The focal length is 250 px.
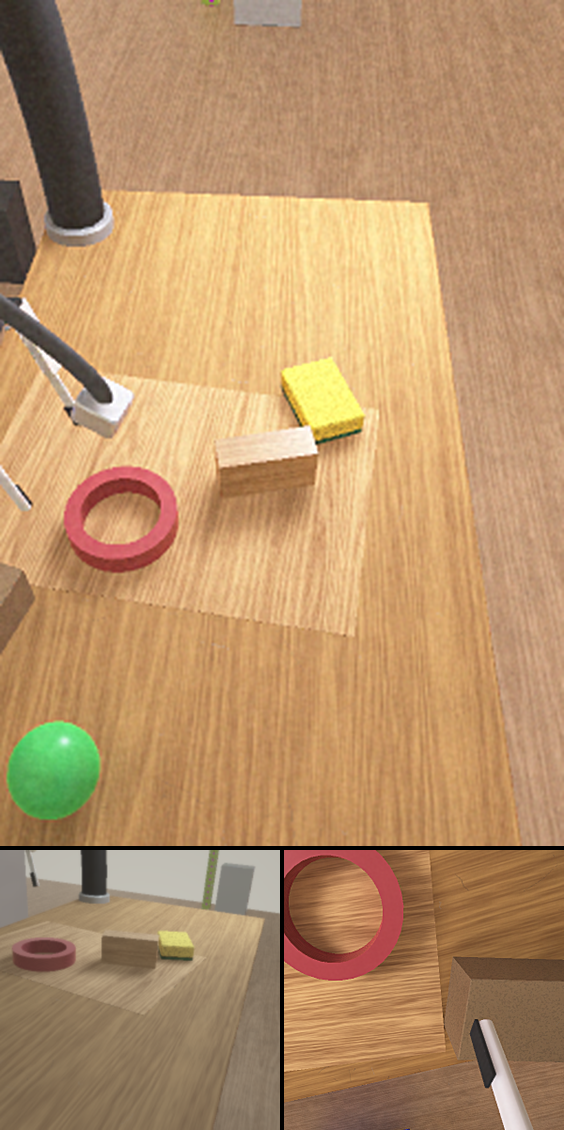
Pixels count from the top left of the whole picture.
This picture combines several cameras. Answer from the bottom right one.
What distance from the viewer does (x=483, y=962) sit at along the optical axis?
216 mm

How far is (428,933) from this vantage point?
0.697 ft

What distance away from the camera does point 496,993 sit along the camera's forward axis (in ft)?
0.614

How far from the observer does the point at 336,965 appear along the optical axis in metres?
0.188

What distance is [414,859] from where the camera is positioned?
0.611 ft

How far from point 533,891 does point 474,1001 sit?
0.337 ft

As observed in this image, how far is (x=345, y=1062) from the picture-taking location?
0.258 meters

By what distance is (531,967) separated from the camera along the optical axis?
0.705 ft

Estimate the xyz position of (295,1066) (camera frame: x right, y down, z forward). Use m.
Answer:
(-0.133, 0.079, 0.252)

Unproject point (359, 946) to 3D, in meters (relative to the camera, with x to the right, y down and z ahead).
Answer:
(-0.055, -0.037, 0.208)

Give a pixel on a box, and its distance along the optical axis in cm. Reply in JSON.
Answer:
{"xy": [542, 1008], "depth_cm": 19.8}

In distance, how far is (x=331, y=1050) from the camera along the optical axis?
0.817ft
